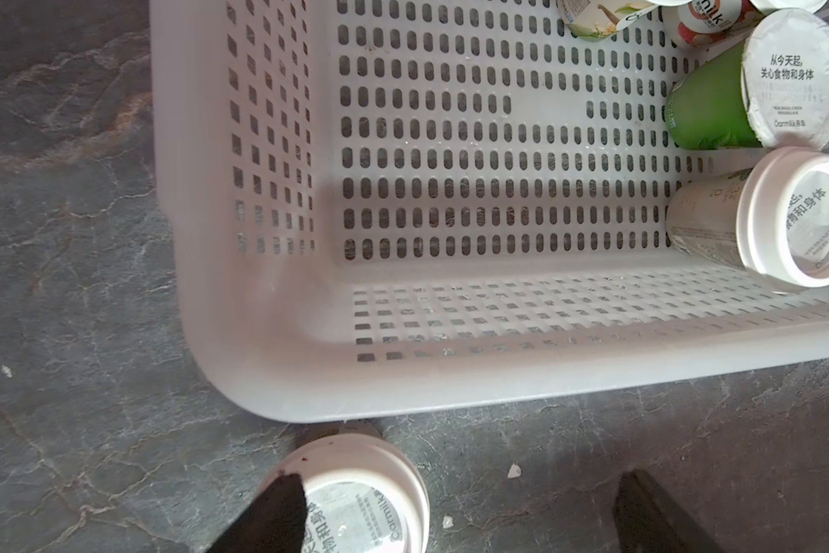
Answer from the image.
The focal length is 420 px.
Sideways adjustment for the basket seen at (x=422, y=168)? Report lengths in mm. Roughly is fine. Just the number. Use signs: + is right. -23
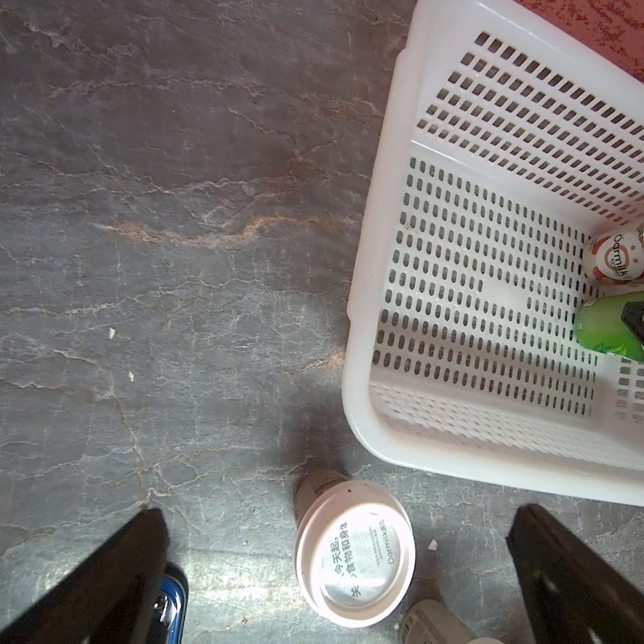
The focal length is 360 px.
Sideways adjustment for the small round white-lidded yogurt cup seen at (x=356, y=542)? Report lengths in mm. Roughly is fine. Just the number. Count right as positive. 10
